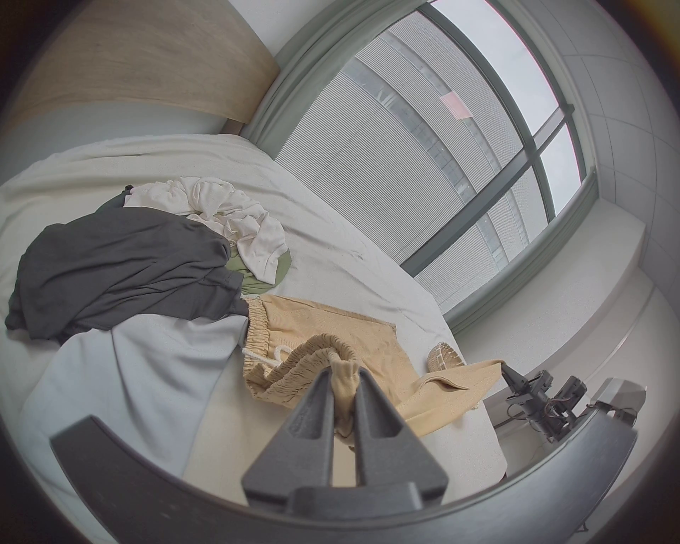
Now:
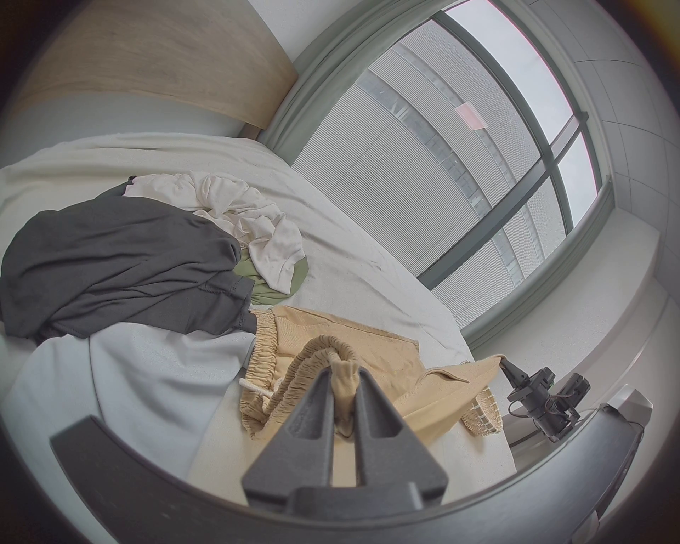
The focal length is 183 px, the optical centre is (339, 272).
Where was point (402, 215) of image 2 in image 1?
[384, 205]
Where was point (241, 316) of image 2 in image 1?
[233, 303]
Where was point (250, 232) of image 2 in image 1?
[238, 231]
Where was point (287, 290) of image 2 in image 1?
[272, 281]
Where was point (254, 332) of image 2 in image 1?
[246, 313]
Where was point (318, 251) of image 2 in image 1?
[300, 244]
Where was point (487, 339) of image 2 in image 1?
[470, 322]
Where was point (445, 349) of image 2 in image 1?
[425, 332]
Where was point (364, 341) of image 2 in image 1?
[343, 324]
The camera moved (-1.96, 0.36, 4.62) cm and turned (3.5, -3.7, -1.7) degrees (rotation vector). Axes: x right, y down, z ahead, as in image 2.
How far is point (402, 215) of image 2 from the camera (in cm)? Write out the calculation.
In image 1: (384, 205)
Lens distortion: small
Corrected for the turn = (384, 205) rotated by (-3.5, 3.7, 1.7) degrees = (398, 218)
Disparity in x = 398 - 402 = -4 px, too small to triangulate
Estimated depth ≈ 122.8 cm
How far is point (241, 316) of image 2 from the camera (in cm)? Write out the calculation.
In image 1: (233, 303)
Lens distortion: too large to triangulate
Estimated depth ≈ 18.4 cm
